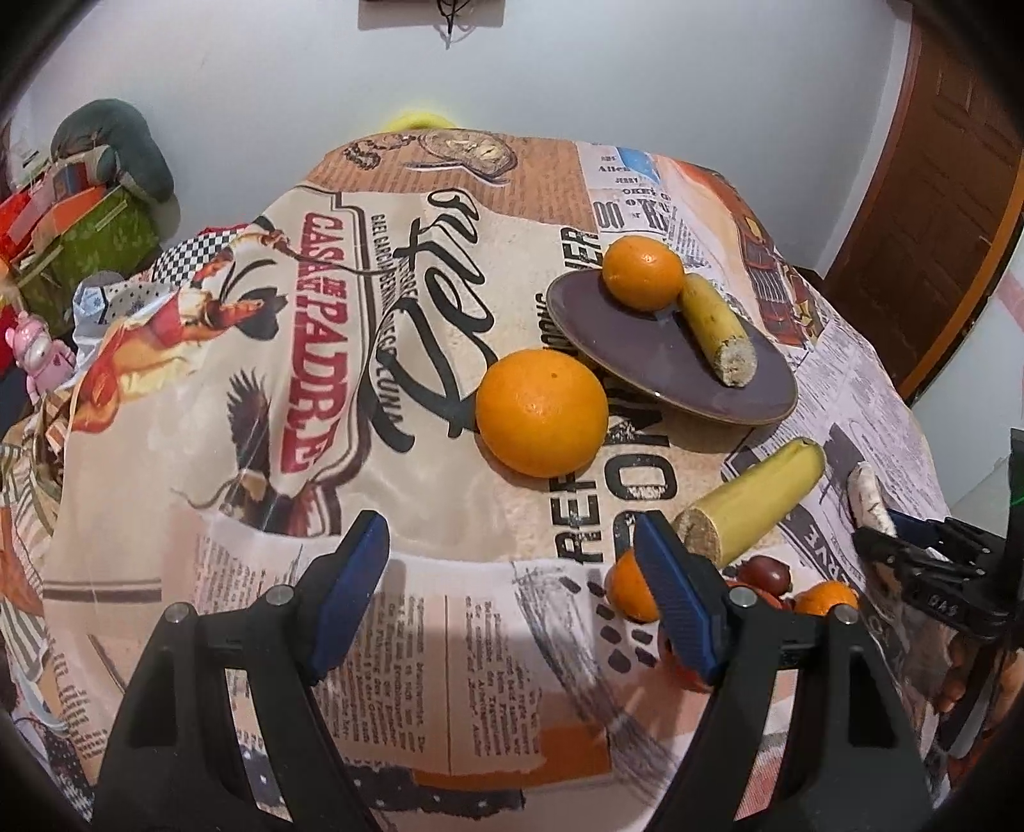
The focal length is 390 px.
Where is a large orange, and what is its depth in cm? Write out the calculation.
Pixel: (541, 413)
Opposite edges: (476, 419), (608, 408)
Apparent span = √((608 − 476)² + (419 − 408)²) = 132 px
Physical span ≈ 6.1 cm
Depth = focal length × physical span / apparent span = 390 × 6.1 / 132 = 18.0 cm
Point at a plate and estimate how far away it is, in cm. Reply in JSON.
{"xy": [647, 365], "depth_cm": 23.8}
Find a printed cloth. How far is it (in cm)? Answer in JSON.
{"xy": [288, 383], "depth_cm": 19.0}
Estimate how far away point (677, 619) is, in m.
0.074
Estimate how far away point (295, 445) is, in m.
0.183
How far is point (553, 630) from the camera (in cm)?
14.1
